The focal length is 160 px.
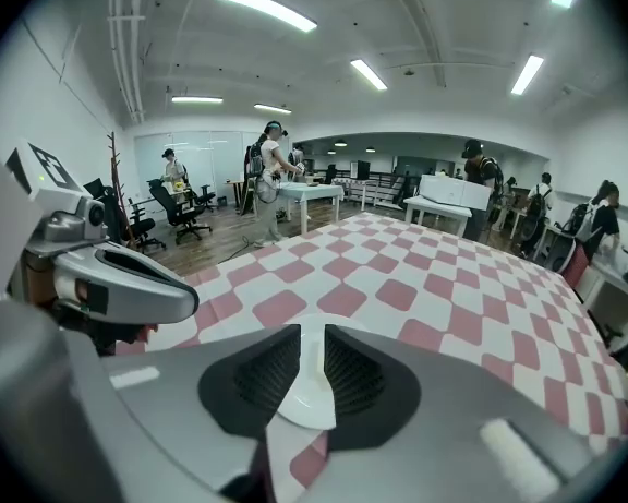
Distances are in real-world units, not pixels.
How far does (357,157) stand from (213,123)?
4.925 m

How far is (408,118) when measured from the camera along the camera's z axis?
305.6cm

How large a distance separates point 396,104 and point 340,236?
4.831 meters

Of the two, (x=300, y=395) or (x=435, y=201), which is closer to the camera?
(x=300, y=395)

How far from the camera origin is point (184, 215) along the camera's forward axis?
2.176 meters

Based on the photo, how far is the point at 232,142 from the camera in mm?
4264

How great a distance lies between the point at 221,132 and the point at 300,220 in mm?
4001

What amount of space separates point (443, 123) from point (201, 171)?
6537mm

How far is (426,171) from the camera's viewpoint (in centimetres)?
438.4

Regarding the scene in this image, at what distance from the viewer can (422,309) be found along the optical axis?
25.7 cm

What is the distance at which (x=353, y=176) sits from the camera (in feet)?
11.977

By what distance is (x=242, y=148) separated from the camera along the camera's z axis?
4517 millimetres

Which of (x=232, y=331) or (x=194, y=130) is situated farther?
(x=194, y=130)

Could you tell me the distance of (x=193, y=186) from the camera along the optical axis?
4.053 m

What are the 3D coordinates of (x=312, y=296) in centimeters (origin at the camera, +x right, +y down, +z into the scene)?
(-0.3, 8.3, 29.9)

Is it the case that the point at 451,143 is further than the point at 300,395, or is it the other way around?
the point at 451,143

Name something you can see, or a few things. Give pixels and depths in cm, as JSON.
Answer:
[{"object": "plate", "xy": [312, 394], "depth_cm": 15.0}]

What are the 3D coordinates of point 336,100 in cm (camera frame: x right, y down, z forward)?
(66.8, -448.8, 385.3)
